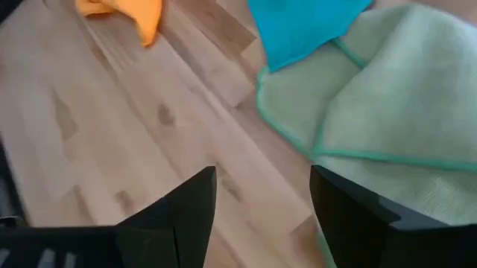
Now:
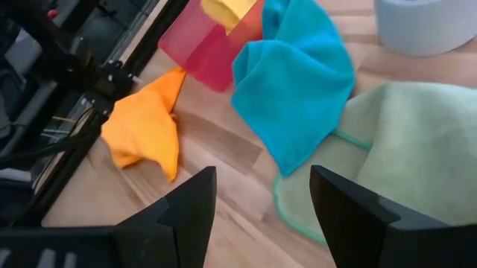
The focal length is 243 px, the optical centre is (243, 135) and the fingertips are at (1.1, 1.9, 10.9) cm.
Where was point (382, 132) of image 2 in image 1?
[384, 53]
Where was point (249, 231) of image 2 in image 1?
[220, 112]
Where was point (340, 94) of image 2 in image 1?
[358, 2]
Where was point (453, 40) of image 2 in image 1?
out of view
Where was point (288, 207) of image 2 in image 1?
[266, 102]
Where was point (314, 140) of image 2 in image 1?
[313, 43]
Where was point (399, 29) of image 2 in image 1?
out of view
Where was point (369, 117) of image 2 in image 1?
[377, 35]
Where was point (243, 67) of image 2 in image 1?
out of view
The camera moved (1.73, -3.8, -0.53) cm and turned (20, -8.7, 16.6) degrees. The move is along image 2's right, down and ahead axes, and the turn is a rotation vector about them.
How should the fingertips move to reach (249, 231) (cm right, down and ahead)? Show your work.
Match in image 1: (220, 112)
Lens distortion: small
With the camera's turn undone = (220, 112) rotated by (-20, 8.7, -16.6) degrees = (264, 200)
Parallax in y = 200 - 231 = -31 px
Pixels from centre = 200 - 135 = 65 px
Depth = (focal length * move down - pixels from centre * move ahead) / parallax = (243 * (-3.8) - 65 * (-0.53)) / (-31) = (-923.4 - (-34.45)) / (-31) = -888.95 / (-31) = 28.7 cm
Right of the camera = (x - centre x) * depth / focal length = (249 - 243) * 28.7 / 243 = 0.7 cm
Down from the camera = (y - centre y) * depth / focal length = (231 - 135) * 28.7 / 243 = 11.3 cm
From the fingertips = (right, down, depth) - fingertips = (0.7, 11.3, 28.7) - (1.1, 1.9, 10.9) = (-0.4, 9.4, 17.8) cm
Between the fingers? no
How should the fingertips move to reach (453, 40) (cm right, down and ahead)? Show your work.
Match in image 1: out of view, so can't triangulate
Estimated depth ≈ 23.8 cm
Right of the camera ≈ 20.9 cm
Down from the camera ≈ -9.5 cm
From the fingertips = (right, down, depth) - fingertips = (20.9, -9.5, 23.8) - (1.1, 1.9, 10.9) = (19.8, -11.4, 12.9) cm
Between the fingers? no
